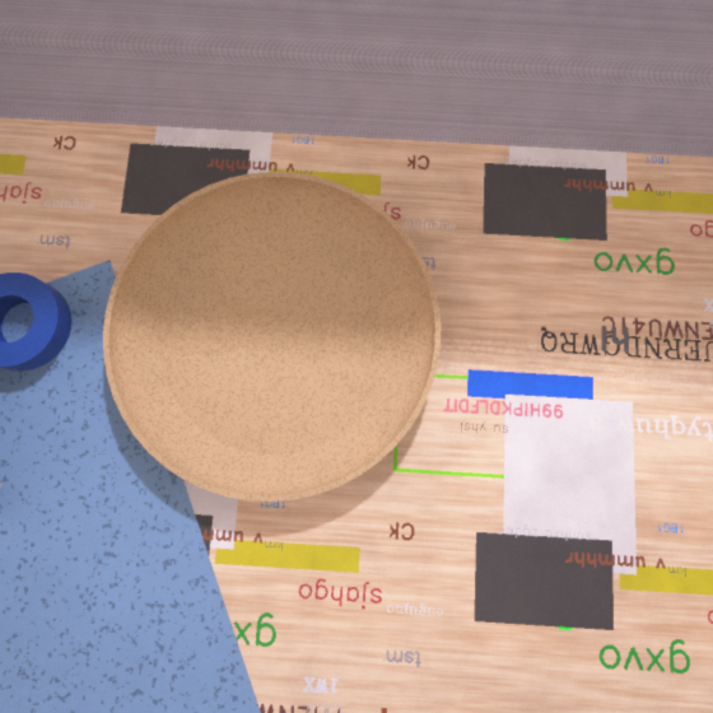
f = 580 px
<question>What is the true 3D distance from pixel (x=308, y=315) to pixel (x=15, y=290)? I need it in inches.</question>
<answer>8</answer>
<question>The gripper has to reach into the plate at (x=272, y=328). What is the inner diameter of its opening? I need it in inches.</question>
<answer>8</answer>
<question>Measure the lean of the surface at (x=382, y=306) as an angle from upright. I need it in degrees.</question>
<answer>90</answer>
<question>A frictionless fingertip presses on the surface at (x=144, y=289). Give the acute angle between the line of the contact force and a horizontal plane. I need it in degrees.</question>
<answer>60</answer>
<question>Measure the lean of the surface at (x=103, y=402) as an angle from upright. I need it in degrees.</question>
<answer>90</answer>
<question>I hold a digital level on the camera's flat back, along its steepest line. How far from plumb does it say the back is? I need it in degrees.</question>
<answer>80</answer>
